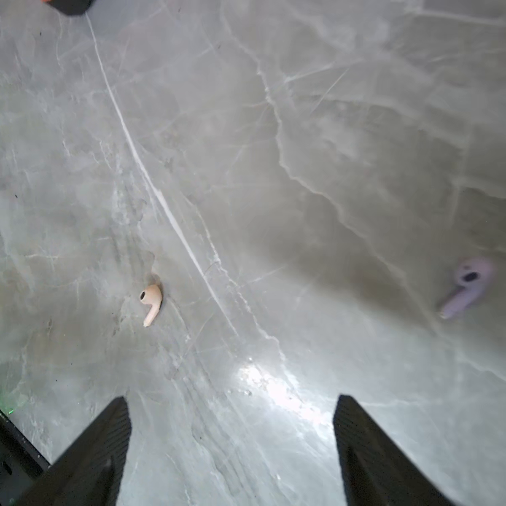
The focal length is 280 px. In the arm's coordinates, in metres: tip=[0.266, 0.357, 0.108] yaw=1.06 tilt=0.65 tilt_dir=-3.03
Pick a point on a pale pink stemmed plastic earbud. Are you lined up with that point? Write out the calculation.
Pale pink stemmed plastic earbud: at (151, 296)
Where the gripper would land if lowered straight down: (289, 343)
Offset right in the image ≈ -0.101 m
Offset up in the image ≈ 0.025 m
Image right, in the arm's axes = (cos(yaw), sin(yaw)) = (cos(1.06), sin(1.06)) = (0.489, 0.872)
Image up, in the arm's axes = (-sin(yaw), cos(yaw)) = (-0.872, 0.489)
Move = offset right × image right + offset up × image up = -0.101 × (0.489, 0.872) + 0.025 × (-0.872, 0.489) = (-0.071, -0.076) m
Goal = tip + move = (0.266, 0.357) + (-0.071, -0.076) = (0.195, 0.281) m
Length of the move = √((-0.071)² + (-0.076)²) = 0.104 m
Lined up (within 0.02 m)? 0.104 ≥ 0.02, so no
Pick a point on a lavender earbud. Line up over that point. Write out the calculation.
Lavender earbud: at (474, 273)
Where the gripper would land if lowered straight down: (289, 343)
Offset right in the image ≈ 0.092 m
Offset up in the image ≈ 0.045 m
Image right, in the arm's axes = (cos(yaw), sin(yaw)) = (cos(1.06), sin(1.06)) = (0.489, 0.872)
Image up, in the arm's axes = (-sin(yaw), cos(yaw)) = (-0.872, 0.489)
Move = offset right × image right + offset up × image up = 0.092 × (0.489, 0.872) + 0.045 × (-0.872, 0.489) = (0.006, 0.102) m
Goal = tip + move = (0.266, 0.357) + (0.006, 0.102) = (0.272, 0.459) m
Length of the move = √(0.006² + 0.102²) = 0.102 m
Lined up to begin with (within 0.02 m)? 0.102 ≥ 0.02, so no
